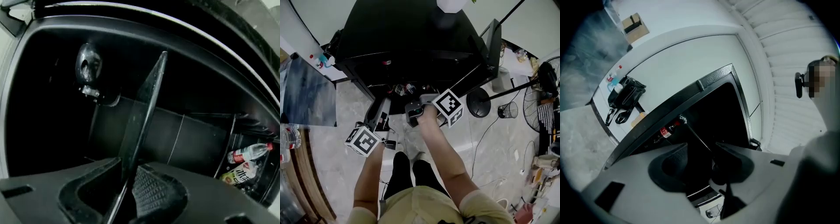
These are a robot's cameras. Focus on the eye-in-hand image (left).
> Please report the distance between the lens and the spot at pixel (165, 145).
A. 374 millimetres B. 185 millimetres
A
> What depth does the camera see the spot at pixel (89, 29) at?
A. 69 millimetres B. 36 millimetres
A
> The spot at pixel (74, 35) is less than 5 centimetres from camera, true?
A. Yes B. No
B
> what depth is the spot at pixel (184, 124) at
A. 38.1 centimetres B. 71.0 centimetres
A
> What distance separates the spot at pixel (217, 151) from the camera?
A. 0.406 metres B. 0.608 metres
A
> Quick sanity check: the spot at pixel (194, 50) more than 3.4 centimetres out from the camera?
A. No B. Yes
B
